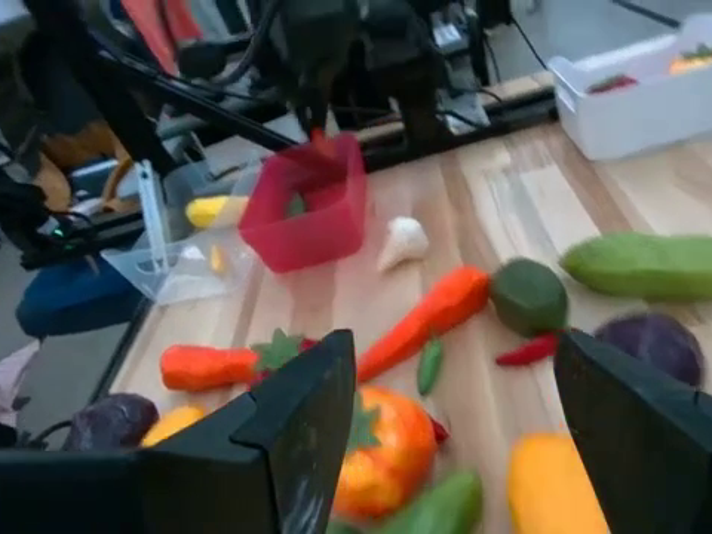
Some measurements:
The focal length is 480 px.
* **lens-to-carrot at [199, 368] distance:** 16.3 inches
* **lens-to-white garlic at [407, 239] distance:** 18.8 inches
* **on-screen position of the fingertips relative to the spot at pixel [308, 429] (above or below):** above
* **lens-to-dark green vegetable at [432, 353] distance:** 15.2 inches
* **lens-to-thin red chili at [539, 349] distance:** 14.1 inches
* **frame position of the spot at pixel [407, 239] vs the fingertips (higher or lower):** higher
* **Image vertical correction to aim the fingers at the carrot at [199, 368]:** down
